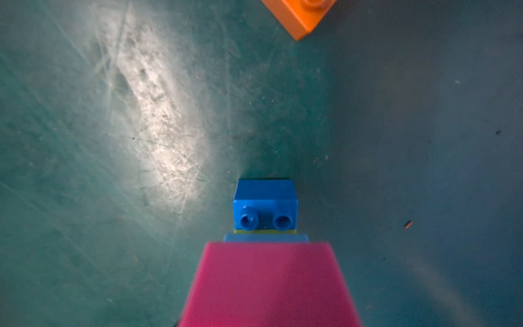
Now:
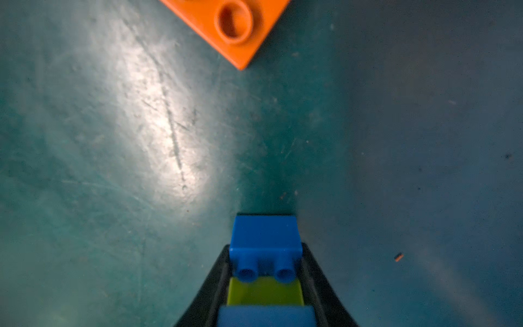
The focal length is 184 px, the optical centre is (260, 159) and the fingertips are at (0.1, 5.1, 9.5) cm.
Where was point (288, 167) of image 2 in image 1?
[322, 133]
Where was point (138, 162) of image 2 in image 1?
[193, 119]
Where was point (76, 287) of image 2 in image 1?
[107, 251]
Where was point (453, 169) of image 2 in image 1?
[456, 141]
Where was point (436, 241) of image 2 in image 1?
[439, 209]
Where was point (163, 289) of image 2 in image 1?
[193, 254]
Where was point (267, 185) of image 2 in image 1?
[302, 149]
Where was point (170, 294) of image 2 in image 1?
[198, 260]
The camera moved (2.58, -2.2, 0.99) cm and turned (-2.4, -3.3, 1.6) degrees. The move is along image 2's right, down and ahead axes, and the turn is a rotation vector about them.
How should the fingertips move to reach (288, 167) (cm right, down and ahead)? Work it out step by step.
Same point in image 1: (322, 133)
Lens distortion: small
Corrected for the turn = (322, 133) rotated by (2.4, 3.3, -1.6) degrees = (334, 123)
Shift in x = 334 - 288 = 46 px
Pixels from centre = 334 - 260 = 74 px
Depth = (focal length * move right - pixels from centre * move ahead) / shift = (184 * 2.58 - 74 * 0.99) / 46 = (474.72 - 73.26) / 46 = 401.46 / 46 = 8.7 cm
Right of the camera = (x - centre x) * depth / focal length = (288 - 260) * 8.7 / 184 = 1.3 cm
Down from the camera = (y - centre y) * depth / focal length = (167 - 159) * 8.7 / 184 = 0.4 cm
Offset = (right, down, depth) - fingertips = (1.3, 0.4, 8.7) - (0.1, 5.1, 9.5) = (1.2, -4.7, -0.8) cm
Is that point where the fingertips would close? no
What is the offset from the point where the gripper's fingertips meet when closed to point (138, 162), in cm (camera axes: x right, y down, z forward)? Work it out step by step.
Same point in image 1: (193, 119)
Lens distortion: small
Corrected for the turn = (193, 119) rotated by (2.4, 3.3, -1.6) degrees = (203, 113)
Shift in x = 203 - 138 = 65 px
Pixels from centre = 203 - 260 = -57 px
Depth = (focal length * move right - pixels from centre * move ahead) / shift = (184 * 2.58 - (-57) * 0.99) / 65 = (474.72 - (-56.43)) / 65 = 531.15 / 65 = 8.2 cm
Right of the camera = (x - centre x) * depth / focal length = (138 - 260) * 8.2 / 184 = -5.4 cm
Down from the camera = (y - centre y) * depth / focal length = (162 - 159) * 8.2 / 184 = 0.1 cm
Offset = (right, down, depth) - fingertips = (-5.4, 0.1, 8.2) - (0.1, 5.1, 9.5) = (-5.5, -5.0, -1.3) cm
Is that point where the fingertips would close? no
